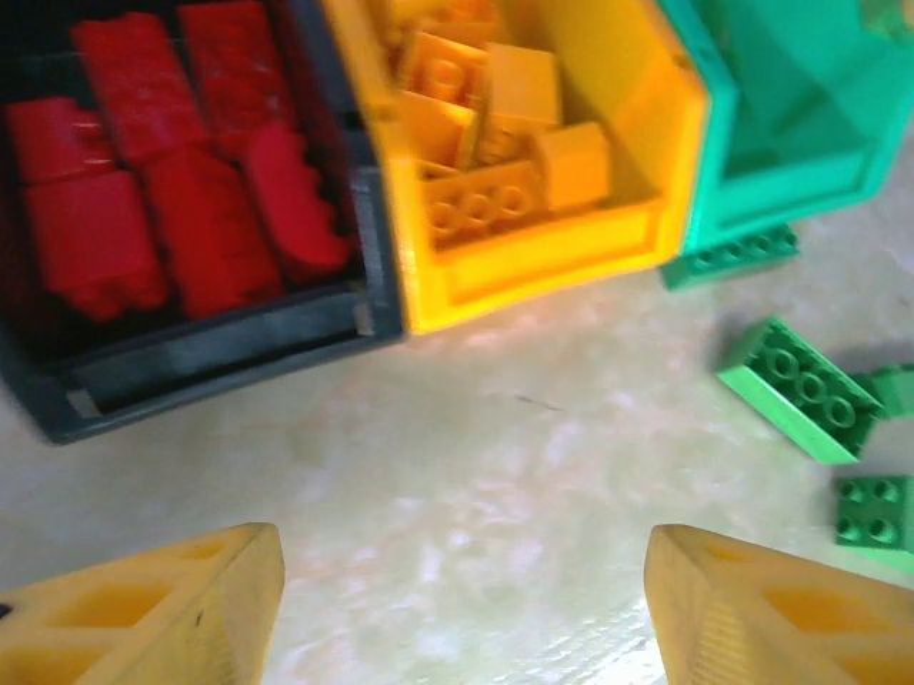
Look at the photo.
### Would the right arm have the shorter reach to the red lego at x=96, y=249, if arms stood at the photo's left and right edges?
No

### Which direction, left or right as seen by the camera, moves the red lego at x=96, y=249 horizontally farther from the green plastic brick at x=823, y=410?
Left

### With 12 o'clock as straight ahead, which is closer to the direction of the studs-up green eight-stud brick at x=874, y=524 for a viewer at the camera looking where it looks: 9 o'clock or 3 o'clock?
3 o'clock

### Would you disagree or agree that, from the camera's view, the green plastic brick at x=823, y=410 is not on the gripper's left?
Agree

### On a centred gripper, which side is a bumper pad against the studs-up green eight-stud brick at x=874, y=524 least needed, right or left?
Left

